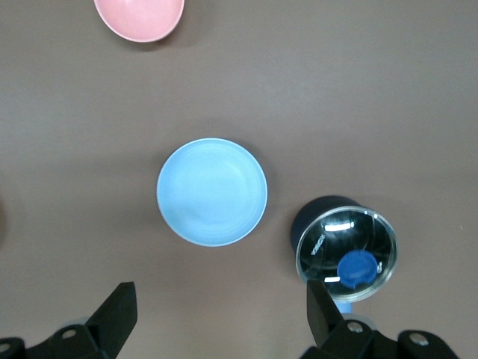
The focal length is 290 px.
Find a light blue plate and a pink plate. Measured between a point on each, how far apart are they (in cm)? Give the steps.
Light blue plate: at (211, 191), depth ≈ 54.7 cm
Pink plate: at (138, 20), depth ≈ 48.4 cm
Difference in the image plane ≈ 31.3 cm
Depth difference = 54.7 - 48.4 = 6.3 cm
Distance = √(difference in the image plane² + depth difference²) = √(31.3² + 6.3²) = 31.9 cm
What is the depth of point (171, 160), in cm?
51.3
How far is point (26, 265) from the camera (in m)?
0.58
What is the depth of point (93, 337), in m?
0.11
